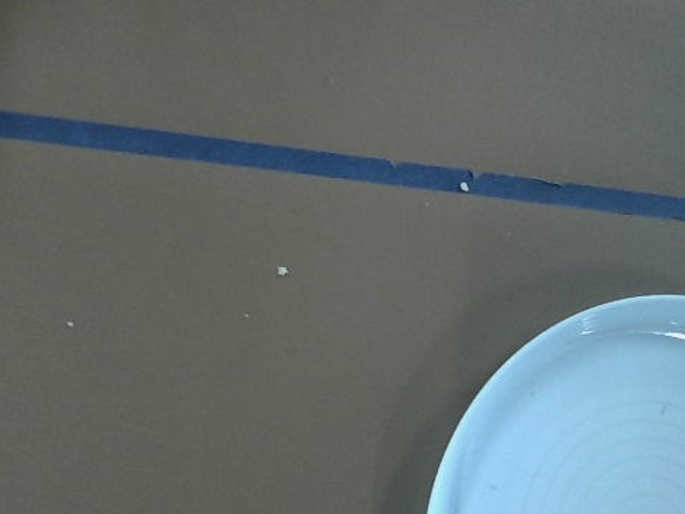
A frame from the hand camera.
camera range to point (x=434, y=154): 26 centimetres
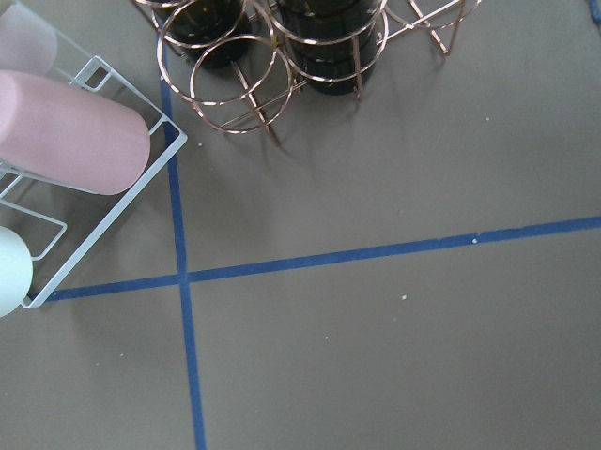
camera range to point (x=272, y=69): 39 centimetres
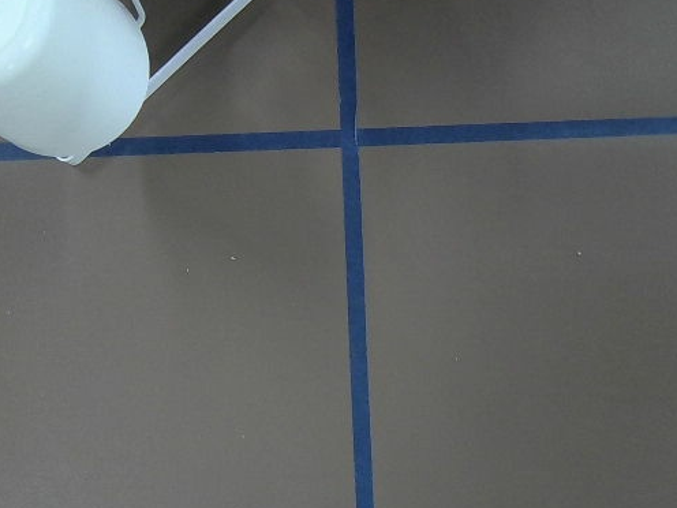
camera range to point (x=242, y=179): 35 centimetres
